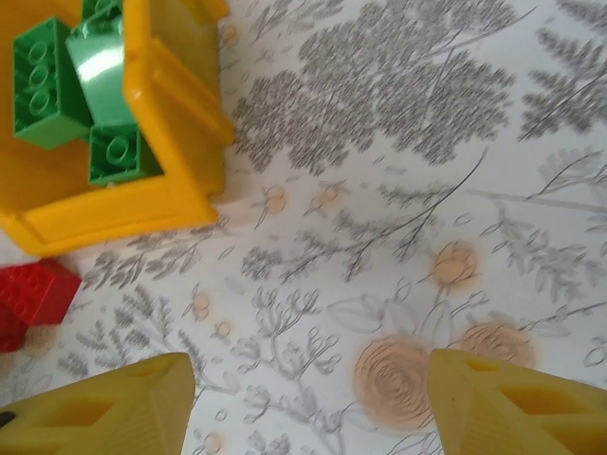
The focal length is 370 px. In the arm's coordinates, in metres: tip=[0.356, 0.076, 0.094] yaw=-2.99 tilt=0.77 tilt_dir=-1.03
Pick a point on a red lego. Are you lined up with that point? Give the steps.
Red lego: at (36, 291)
Going straight down, the gripper lands at: (371, 349)
Offset right in the image ≈ -0.189 m
Offset up in the image ≈ 0.032 m
Image right, in the arm's axes = (cos(yaw), sin(yaw)) = (cos(-2.99), sin(-2.99)) = (-0.989, -0.151)
Image up, in the arm's axes = (-sin(yaw), cos(yaw)) = (0.151, -0.989)
Move = offset right * image right + offset up * image up = -0.189 * (-0.989, -0.151) + 0.032 * (0.151, -0.989) = (0.192, -0.003) m
Goal = tip + move = (0.356, 0.076) + (0.192, -0.003) = (0.548, 0.073) m
Distance to move = sqrt(0.192^2 + (-0.003)^2) = 0.192 m
Lined up (within 0.02 m)? 0.192 >= 0.02, so no
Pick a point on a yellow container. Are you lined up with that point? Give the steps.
Yellow container: at (53, 213)
Going straight down, the gripper lands at: (371, 349)
Offset right in the image ≈ -0.149 m
Offset up in the image ≈ 0.068 m
Image right, in the arm's axes = (cos(yaw), sin(yaw)) = (cos(-2.99), sin(-2.99)) = (-0.989, -0.151)
Image up, in the arm's axes = (-sin(yaw), cos(yaw)) = (0.151, -0.989)
Move = offset right * image right + offset up * image up = -0.149 * (-0.989, -0.151) + 0.068 * (0.151, -0.989) = (0.158, -0.045) m
Goal = tip + move = (0.356, 0.076) + (0.158, -0.045) = (0.514, 0.031) m
Distance to move = sqrt(0.158^2 + (-0.045)^2) = 0.164 m
Lined up (within 0.02 m)? 0.164 >= 0.02, so no
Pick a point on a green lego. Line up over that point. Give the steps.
Green lego: at (51, 116)
Going straight down, the gripper lands at: (371, 349)
Offset right in the image ≈ -0.146 m
Offset up in the image ≈ 0.117 m
Image right, in the arm's axes = (cos(yaw), sin(yaw)) = (cos(-2.99), sin(-2.99)) = (-0.989, -0.151)
Image up, in the arm's axes = (-sin(yaw), cos(yaw)) = (0.151, -0.989)
Move = offset right * image right + offset up * image up = -0.146 * (-0.989, -0.151) + 0.117 * (0.151, -0.989) = (0.162, -0.094) m
Goal = tip + move = (0.356, 0.076) + (0.162, -0.094) = (0.518, -0.018) m
Distance to move = sqrt(0.162^2 + (-0.094)^2) = 0.187 m
Lined up before the move (within 0.02 m)? 0.187 >= 0.02, so no
